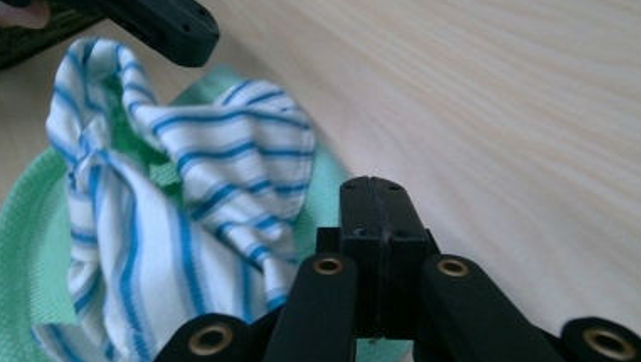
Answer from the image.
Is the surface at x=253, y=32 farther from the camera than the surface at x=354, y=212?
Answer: yes
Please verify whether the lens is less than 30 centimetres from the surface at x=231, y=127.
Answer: yes
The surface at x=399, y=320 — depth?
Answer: about 7.5 centimetres
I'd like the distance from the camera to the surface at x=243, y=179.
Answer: about 12.8 centimetres
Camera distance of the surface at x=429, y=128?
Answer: about 16.8 centimetres
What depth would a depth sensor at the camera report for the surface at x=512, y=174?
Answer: about 14.8 centimetres
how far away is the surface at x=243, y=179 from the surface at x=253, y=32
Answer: about 14.3 centimetres
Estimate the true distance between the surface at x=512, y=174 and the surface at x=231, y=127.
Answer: about 11.5 centimetres
